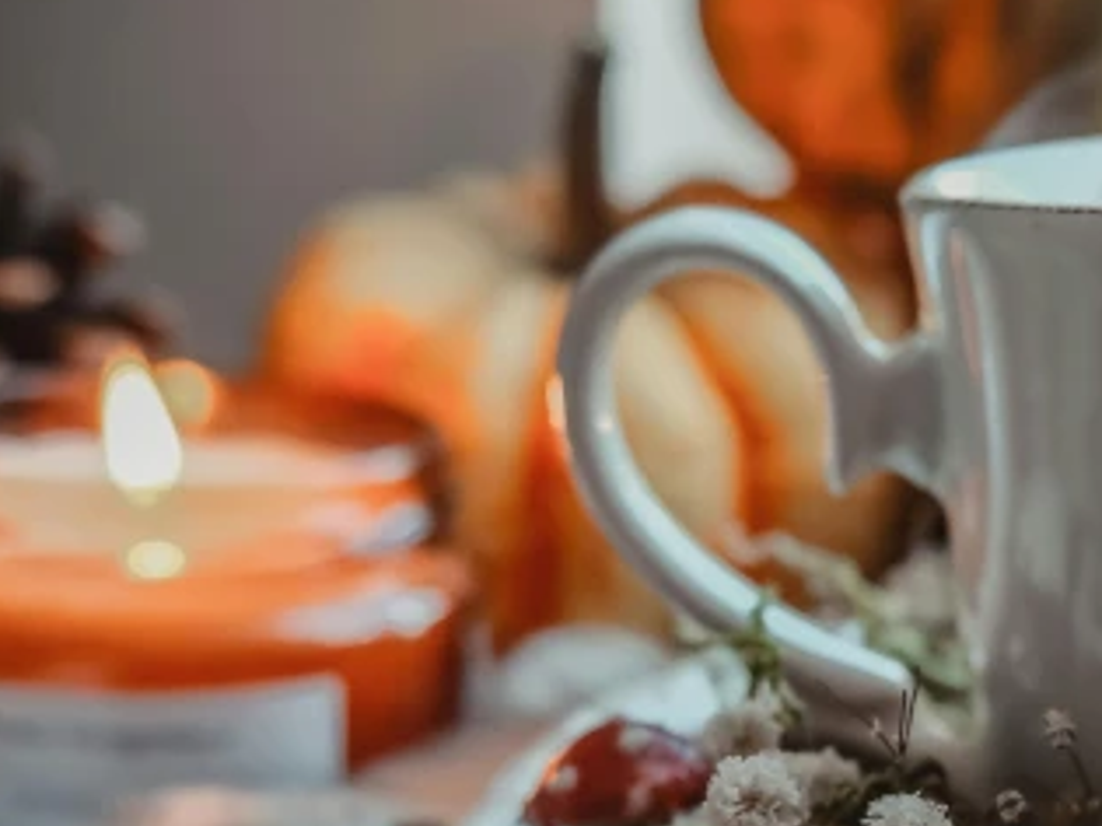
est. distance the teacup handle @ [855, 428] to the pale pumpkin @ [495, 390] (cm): 13.4
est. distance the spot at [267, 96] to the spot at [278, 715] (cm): 18.5
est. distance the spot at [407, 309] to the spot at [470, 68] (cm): 8.8
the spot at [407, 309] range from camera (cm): 43.9
